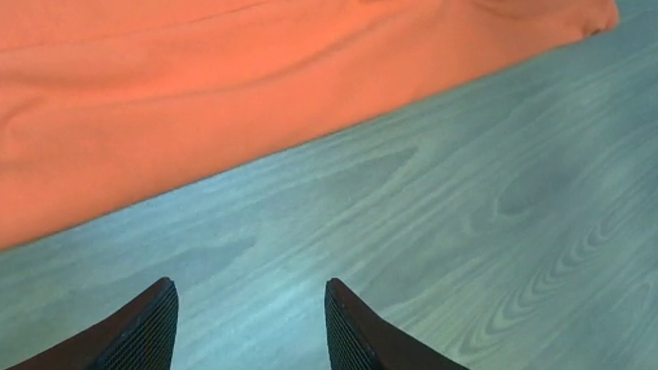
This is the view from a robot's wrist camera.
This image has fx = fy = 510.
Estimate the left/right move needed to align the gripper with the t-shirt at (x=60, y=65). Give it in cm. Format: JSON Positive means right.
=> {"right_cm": -8.6}
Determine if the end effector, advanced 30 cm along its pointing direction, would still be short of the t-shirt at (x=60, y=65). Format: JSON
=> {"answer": false}
